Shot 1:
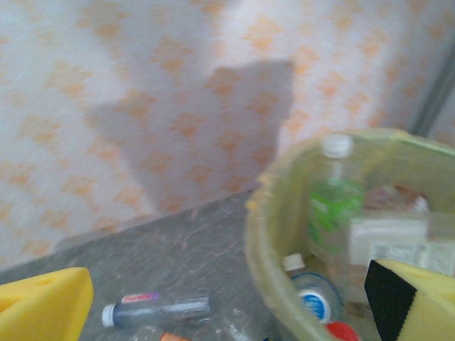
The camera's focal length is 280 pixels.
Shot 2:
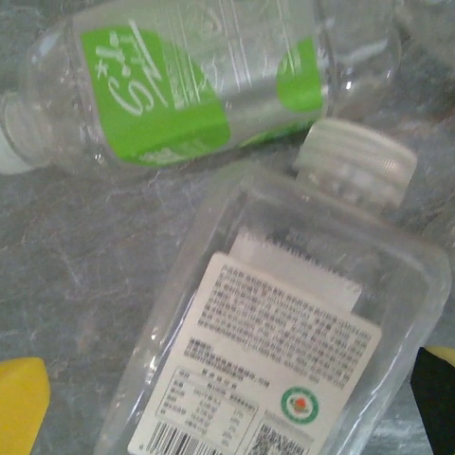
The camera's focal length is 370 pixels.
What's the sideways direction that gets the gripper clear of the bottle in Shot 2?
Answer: right
